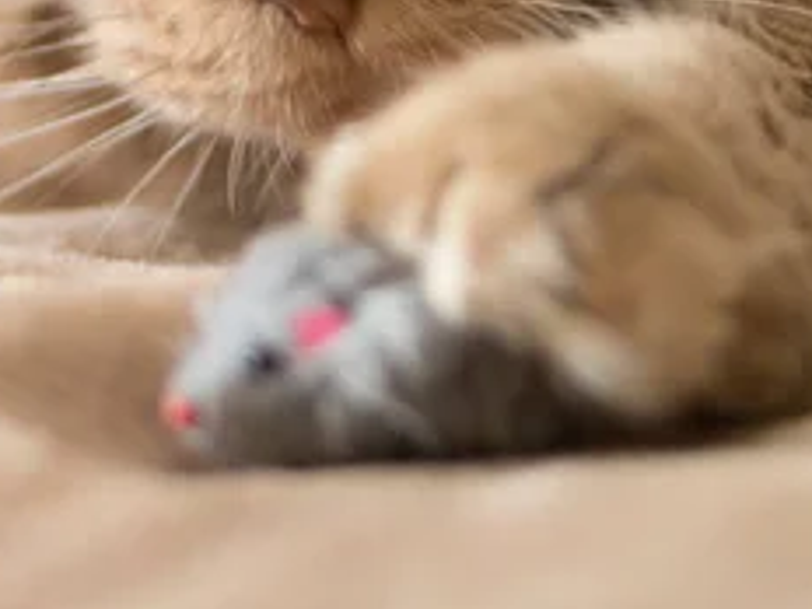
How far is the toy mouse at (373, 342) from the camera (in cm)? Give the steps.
Edges: (166, 419), (601, 419)
Physical span ≈ 4.3 cm
Apparent span = 601 - 166 = 435 px
Focal length ≈ 4260 px
Distance from the camera = focal length * physical span / apparent span = 4260 * 4.3 / 435 = 42.1 cm
